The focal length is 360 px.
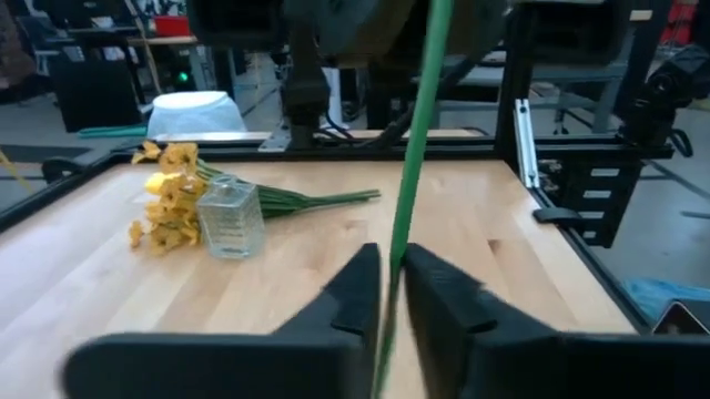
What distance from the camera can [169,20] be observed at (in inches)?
152.06

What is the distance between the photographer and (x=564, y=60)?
16.0 centimetres

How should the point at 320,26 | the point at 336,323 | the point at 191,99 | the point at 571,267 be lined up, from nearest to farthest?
the point at 336,323 → the point at 320,26 → the point at 571,267 → the point at 191,99

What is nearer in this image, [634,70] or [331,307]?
[331,307]

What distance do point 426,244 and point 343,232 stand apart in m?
0.104

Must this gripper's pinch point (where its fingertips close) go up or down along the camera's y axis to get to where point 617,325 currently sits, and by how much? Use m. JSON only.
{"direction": "down", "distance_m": 0.085}

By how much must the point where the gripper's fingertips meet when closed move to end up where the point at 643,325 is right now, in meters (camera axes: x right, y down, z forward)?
(0.232, 0.084, 0.192)

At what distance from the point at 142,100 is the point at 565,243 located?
15.421 feet

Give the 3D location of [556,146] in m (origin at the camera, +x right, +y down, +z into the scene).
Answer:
(0.366, -0.105, 0.661)

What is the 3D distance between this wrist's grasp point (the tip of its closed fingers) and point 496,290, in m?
0.277

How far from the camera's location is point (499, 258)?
39.5 centimetres

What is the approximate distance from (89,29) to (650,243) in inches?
195.58

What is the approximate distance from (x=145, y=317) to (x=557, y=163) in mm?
673

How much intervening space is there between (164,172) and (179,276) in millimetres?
120

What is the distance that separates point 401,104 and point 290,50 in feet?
1.984

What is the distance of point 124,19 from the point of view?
12.157ft

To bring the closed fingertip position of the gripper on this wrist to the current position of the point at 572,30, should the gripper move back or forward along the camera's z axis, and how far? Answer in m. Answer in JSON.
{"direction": "forward", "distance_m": 0.054}

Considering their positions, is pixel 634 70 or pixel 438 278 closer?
pixel 438 278

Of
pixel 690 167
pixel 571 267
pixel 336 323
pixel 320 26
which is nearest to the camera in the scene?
pixel 336 323

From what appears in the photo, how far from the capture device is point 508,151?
0.630 metres

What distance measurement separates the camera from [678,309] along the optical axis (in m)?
0.256

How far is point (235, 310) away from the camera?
340mm

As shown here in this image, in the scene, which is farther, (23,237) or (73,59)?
(73,59)

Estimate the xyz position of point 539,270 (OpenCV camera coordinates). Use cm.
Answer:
(18.9, 7.0, 37.3)

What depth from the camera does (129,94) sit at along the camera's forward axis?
3.537m

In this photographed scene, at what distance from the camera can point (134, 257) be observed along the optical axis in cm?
42.1

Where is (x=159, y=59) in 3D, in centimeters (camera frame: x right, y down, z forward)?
(-226.4, -164.1, 405.3)
